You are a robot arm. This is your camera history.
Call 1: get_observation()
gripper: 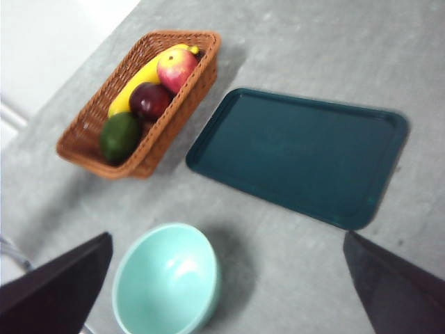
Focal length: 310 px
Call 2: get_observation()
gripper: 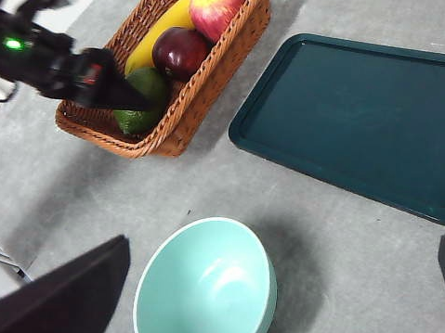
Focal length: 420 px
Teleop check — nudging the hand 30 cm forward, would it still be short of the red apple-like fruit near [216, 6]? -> yes
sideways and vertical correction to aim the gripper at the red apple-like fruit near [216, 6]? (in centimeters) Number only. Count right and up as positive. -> (-7.9, 4.8)
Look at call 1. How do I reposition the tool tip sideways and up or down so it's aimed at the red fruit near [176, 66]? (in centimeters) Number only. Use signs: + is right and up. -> (-8.1, 4.0)
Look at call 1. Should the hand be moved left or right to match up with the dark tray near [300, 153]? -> right
